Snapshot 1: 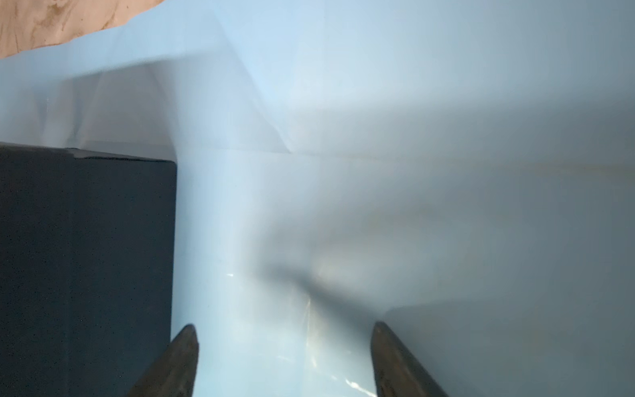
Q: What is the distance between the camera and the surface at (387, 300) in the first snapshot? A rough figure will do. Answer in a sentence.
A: From the lens, the surface at (387, 300) in the first snapshot is about 10 centimetres away.
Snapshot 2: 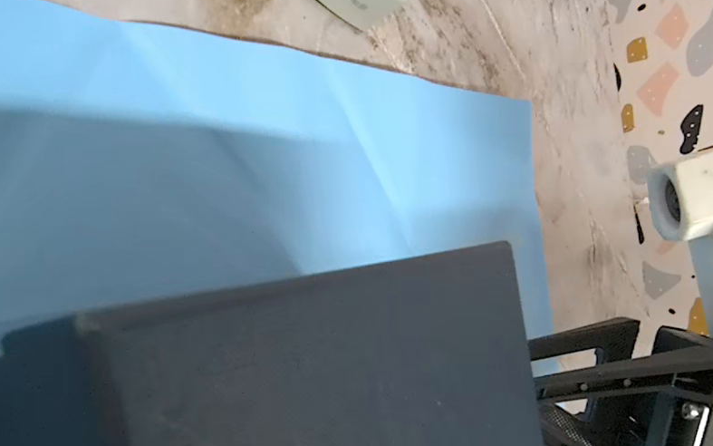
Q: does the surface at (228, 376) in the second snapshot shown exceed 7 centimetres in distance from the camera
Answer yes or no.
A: Yes.
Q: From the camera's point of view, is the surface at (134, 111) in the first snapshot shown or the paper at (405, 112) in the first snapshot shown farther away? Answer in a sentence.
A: Comparing the surface at (134, 111) in the first snapshot shown and the paper at (405, 112) in the first snapshot shown, the more distant object is the surface at (134, 111) in the first snapshot shown.
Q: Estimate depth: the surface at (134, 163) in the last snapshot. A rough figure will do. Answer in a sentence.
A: The distance from the camera to the surface at (134, 163) in the last snapshot is 17 centimetres.
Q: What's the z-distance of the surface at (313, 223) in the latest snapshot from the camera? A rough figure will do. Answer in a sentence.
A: The surface at (313, 223) in the latest snapshot appears at a camera distance of 23 centimetres.
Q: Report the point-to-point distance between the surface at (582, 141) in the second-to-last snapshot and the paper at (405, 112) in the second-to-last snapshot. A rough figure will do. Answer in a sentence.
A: As the crow flies, the surface at (582, 141) in the second-to-last snapshot to the paper at (405, 112) in the second-to-last snapshot is 4 centimetres.
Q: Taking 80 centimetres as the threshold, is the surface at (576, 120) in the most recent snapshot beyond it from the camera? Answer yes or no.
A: No.
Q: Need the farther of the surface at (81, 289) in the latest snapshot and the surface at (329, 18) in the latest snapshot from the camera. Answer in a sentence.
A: As for the surface at (81, 289) in the latest snapshot and the surface at (329, 18) in the latest snapshot, the farther away is the surface at (329, 18) in the latest snapshot.
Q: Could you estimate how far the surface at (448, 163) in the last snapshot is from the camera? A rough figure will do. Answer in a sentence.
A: From the look of it, the surface at (448, 163) in the last snapshot is 31 centimetres from the camera.
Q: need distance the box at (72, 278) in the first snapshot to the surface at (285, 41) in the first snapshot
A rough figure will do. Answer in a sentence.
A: The box at (72, 278) in the first snapshot and the surface at (285, 41) in the first snapshot sit about 12 centimetres from each other.
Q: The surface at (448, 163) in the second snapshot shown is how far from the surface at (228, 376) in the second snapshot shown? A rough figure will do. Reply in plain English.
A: Straight-line distance, the surface at (228, 376) in the second snapshot shown to the surface at (448, 163) in the second snapshot shown: 24 centimetres.
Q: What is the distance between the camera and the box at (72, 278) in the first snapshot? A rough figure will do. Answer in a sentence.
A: The scene depth at the box at (72, 278) in the first snapshot is 10 centimetres.
